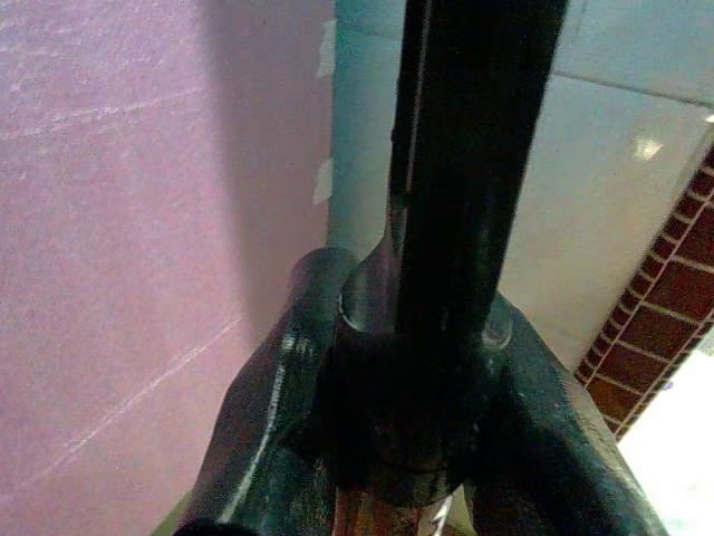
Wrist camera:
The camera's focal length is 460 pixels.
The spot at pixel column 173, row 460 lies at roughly 0.307 meters from the camera.
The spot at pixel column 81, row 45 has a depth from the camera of 0.169 meters.
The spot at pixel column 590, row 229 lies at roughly 0.378 meters from the camera.
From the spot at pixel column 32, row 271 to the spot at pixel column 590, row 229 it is 0.379 meters.
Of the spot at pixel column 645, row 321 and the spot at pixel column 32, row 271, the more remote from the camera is the spot at pixel column 645, row 321.
